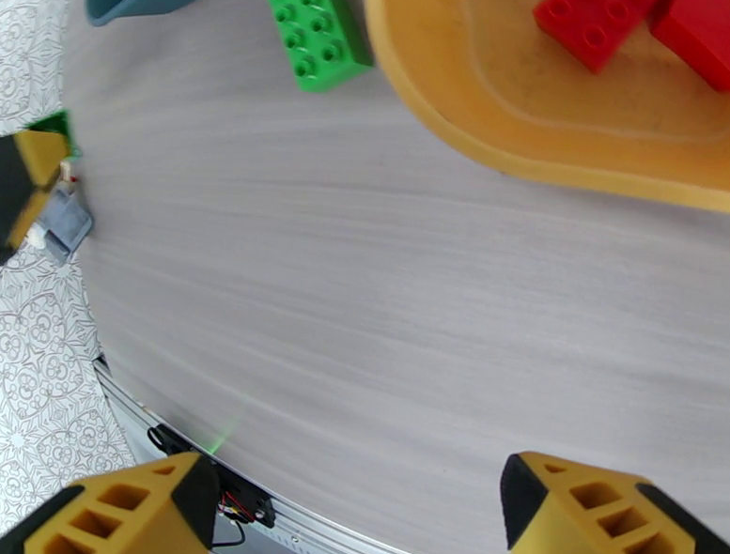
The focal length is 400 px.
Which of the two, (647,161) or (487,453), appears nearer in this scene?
(647,161)

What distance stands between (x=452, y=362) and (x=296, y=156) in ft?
0.448

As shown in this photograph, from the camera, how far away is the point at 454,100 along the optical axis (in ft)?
0.364

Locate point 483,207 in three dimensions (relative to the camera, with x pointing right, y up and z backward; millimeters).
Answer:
(51, 30, -166)

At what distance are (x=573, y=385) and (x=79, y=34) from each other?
0.565 m

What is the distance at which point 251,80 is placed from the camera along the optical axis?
0.200 metres

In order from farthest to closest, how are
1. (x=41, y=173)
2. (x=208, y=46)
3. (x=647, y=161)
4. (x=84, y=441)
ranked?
(x=84, y=441), (x=208, y=46), (x=41, y=173), (x=647, y=161)

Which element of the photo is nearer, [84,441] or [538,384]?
[538,384]

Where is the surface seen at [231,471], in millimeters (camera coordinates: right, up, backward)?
(-149, -216, -383)

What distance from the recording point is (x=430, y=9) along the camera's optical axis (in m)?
0.115

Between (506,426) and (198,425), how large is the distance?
327mm

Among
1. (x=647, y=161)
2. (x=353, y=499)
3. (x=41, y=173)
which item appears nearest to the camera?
(x=647, y=161)

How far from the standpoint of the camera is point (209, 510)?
0.082m

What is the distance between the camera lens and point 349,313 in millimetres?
222

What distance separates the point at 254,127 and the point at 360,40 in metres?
0.084

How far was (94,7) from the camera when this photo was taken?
0.166 m

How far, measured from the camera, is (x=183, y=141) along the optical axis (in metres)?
0.244

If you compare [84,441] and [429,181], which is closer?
[429,181]

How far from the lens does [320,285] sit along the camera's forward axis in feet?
0.739

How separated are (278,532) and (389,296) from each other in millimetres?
368

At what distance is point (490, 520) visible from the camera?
0.743 ft

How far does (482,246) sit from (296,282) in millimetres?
113

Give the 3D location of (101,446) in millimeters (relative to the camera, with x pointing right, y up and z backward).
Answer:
(-492, -314, -557)
